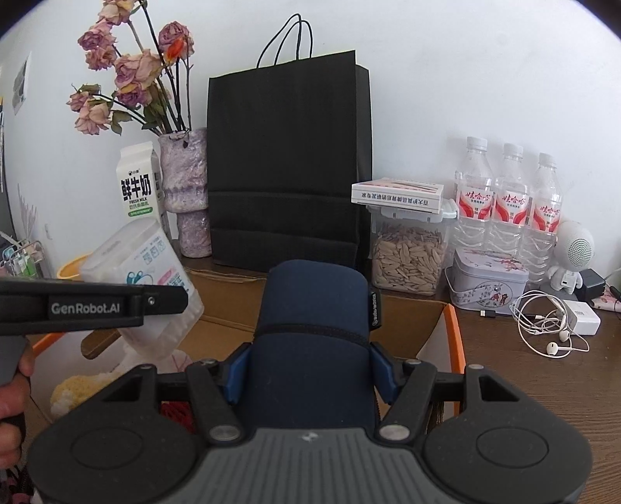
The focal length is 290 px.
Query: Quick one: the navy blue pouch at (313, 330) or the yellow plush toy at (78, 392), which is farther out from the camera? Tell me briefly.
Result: That's the yellow plush toy.
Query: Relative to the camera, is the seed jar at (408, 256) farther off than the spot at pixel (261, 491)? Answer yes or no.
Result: Yes
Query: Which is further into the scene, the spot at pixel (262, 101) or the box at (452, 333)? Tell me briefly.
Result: Looks like the spot at pixel (262, 101).
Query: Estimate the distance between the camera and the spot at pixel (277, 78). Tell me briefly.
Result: 33.3cm or so.
